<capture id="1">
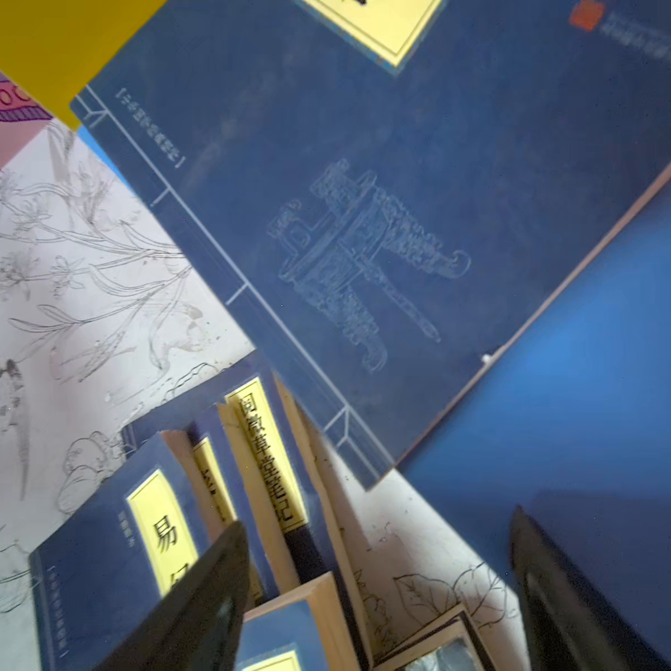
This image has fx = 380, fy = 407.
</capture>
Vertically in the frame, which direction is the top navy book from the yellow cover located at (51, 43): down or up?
down
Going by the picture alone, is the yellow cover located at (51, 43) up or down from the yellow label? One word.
up
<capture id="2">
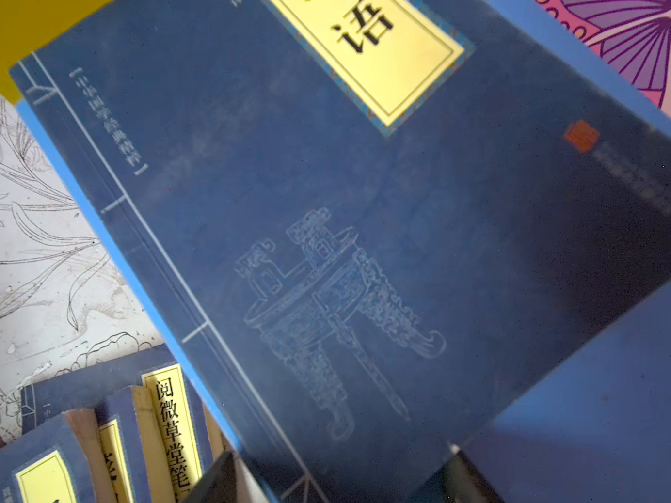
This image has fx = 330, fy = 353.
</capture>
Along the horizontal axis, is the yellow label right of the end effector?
yes
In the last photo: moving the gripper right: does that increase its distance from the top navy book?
no
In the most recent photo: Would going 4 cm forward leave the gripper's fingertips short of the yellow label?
yes
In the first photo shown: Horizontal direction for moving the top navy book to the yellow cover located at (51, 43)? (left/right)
left
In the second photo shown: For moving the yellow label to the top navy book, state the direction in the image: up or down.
down
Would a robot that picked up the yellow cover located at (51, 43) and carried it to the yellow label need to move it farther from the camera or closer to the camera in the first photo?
farther
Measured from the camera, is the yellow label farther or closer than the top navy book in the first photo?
farther
